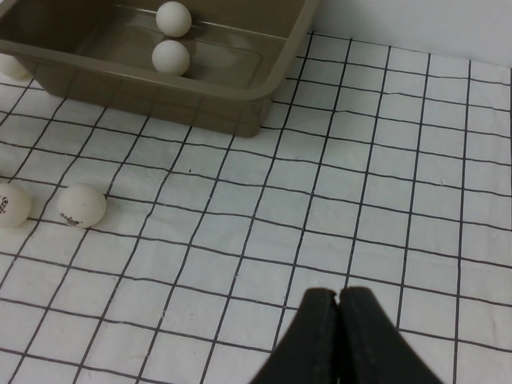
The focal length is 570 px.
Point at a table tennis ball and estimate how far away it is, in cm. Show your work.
Position in the image: (173, 18)
Edge pixels: (156, 19), (191, 19)
Span in pixels = 191 − 156 = 35 px
True span ≈ 4.0 cm
Distance = focal length × true span / span in pixels = 570 × 4.0 / 35 = 65.1 cm
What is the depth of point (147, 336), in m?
0.463
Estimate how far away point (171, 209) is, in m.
0.540
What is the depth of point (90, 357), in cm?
45.1
